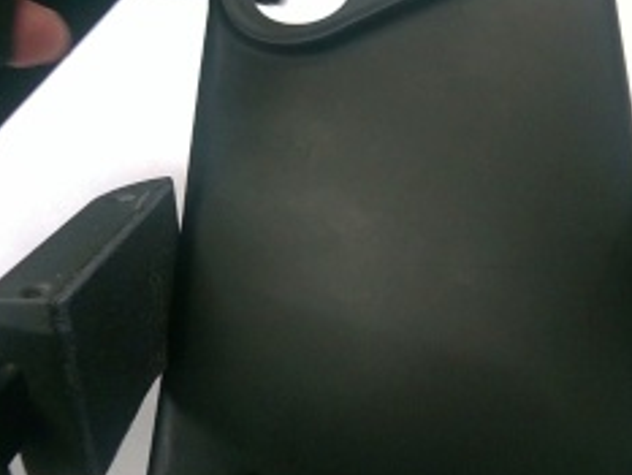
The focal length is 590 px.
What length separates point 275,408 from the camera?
90 millimetres

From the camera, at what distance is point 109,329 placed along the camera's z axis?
7.7cm

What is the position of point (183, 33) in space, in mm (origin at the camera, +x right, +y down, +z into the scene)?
(-78, -121, 355)

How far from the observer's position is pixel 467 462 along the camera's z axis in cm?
8.5

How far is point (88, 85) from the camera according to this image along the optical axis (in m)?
0.381

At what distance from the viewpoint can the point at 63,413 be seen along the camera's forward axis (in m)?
0.072

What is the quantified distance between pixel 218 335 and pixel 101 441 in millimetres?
23

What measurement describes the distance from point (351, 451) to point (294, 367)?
0.015 m

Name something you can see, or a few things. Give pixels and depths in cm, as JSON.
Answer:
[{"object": "case", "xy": [408, 251], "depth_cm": 9.5}]

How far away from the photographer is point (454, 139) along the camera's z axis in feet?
0.327

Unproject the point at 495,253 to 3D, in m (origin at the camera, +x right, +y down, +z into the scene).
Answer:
(0.029, 0.003, 0.093)

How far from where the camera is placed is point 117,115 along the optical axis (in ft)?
1.111

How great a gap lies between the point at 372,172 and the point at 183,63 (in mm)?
263

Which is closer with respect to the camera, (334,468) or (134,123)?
(334,468)

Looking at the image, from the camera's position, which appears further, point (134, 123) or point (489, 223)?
point (134, 123)

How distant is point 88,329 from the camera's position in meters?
0.072

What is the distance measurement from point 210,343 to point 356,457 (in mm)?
28
